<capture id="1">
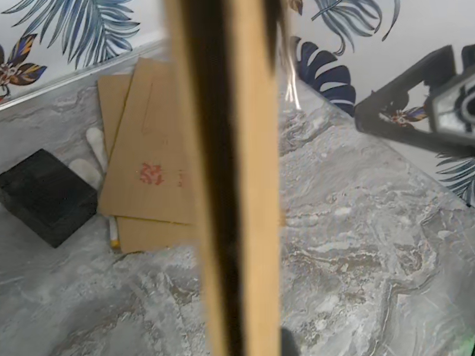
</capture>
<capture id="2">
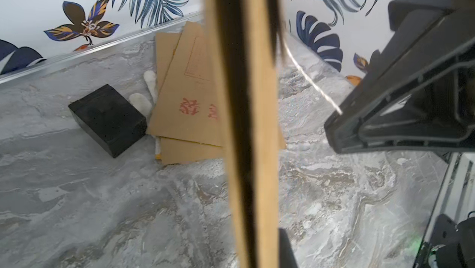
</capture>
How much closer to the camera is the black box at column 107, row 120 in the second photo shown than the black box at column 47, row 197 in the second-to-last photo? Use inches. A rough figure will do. 3
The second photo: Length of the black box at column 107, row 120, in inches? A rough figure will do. 4
